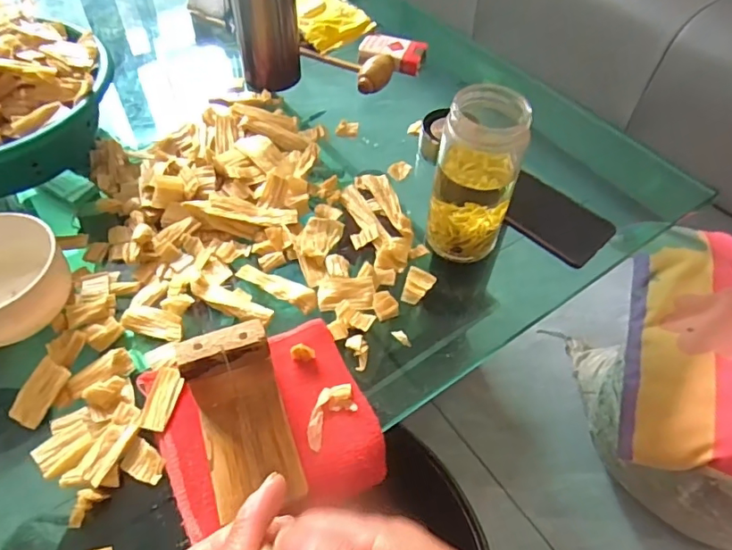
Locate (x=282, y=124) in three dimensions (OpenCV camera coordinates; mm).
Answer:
(-96, -172, 599)

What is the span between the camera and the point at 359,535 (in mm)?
238

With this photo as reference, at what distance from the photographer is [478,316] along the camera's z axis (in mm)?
822

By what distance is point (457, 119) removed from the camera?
40.4 centimetres

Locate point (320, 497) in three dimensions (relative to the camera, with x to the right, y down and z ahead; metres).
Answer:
(-0.032, 0.158, 0.370)

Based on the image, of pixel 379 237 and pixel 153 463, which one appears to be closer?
pixel 153 463

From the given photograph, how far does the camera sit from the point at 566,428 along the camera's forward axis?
0.86m

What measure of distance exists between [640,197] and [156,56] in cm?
99.3

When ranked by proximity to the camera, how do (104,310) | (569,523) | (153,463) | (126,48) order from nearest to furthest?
1. (153,463)
2. (104,310)
3. (569,523)
4. (126,48)

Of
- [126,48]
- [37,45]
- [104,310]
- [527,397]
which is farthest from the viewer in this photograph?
[126,48]

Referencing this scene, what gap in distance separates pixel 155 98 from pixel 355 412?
1014 mm

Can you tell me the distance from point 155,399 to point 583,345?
77.0cm

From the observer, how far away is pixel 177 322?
17.57 inches

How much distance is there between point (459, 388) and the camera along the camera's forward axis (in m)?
0.93

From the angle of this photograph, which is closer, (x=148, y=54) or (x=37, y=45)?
(x=37, y=45)

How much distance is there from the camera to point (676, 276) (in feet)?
1.96

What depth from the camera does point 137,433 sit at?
38.6cm

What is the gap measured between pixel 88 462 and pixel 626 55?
91.1 centimetres

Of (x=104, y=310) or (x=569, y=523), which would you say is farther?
(x=569, y=523)

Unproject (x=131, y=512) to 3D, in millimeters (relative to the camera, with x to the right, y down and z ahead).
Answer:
(-163, 165, 363)

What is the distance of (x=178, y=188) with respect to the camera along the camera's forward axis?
1.707ft

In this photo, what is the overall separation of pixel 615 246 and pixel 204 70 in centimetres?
92.7

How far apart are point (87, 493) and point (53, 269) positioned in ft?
0.61
